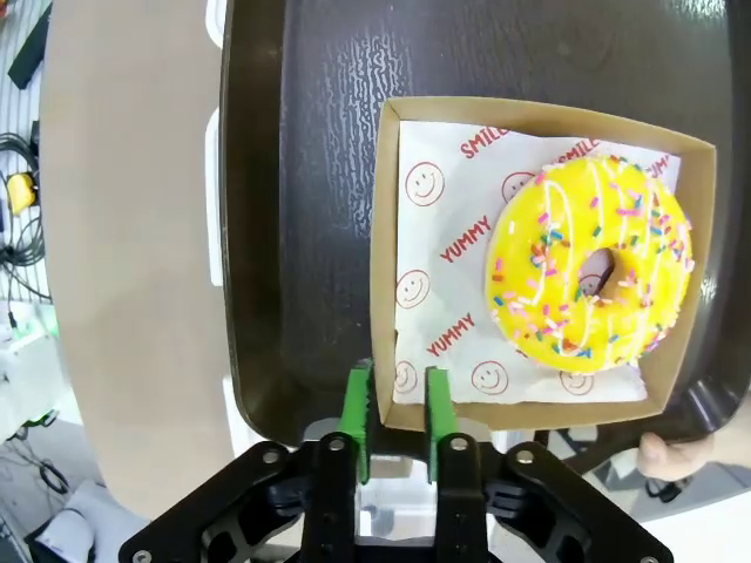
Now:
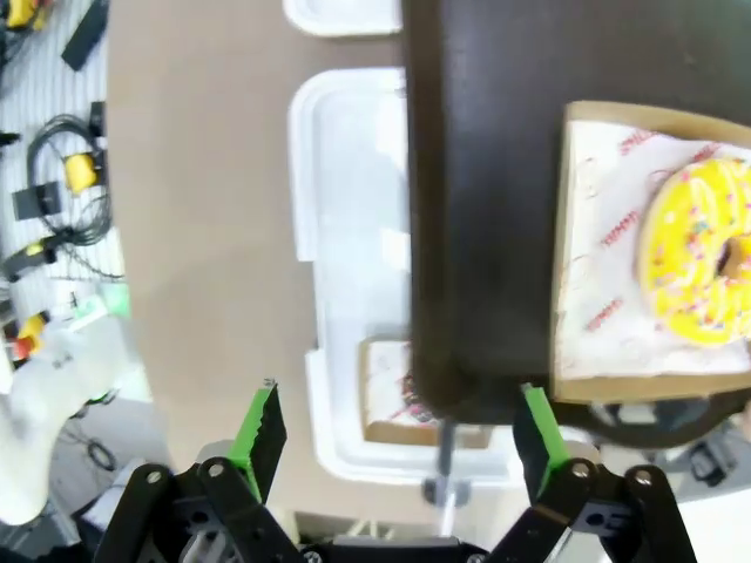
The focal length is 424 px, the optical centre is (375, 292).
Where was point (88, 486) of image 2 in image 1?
[41, 508]
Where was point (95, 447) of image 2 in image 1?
[47, 469]
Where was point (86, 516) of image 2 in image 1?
[39, 539]
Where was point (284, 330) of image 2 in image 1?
[203, 356]
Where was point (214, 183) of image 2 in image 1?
[135, 207]
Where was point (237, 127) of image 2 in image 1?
[157, 151]
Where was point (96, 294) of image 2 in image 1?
[35, 316]
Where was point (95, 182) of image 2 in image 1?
[34, 202]
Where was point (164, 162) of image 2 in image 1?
[90, 185]
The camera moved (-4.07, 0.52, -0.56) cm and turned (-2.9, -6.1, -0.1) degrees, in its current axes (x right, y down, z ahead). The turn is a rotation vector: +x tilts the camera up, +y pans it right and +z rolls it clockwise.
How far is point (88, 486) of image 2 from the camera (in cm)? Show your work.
Same point in image 1: (41, 508)
Lens distortion: too large to triangulate
Depth by eye ≈ 209.2 cm
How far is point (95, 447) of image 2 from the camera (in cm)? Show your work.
Same point in image 1: (47, 469)
Lens distortion: too large to triangulate
Depth by eye ≈ 193.3 cm
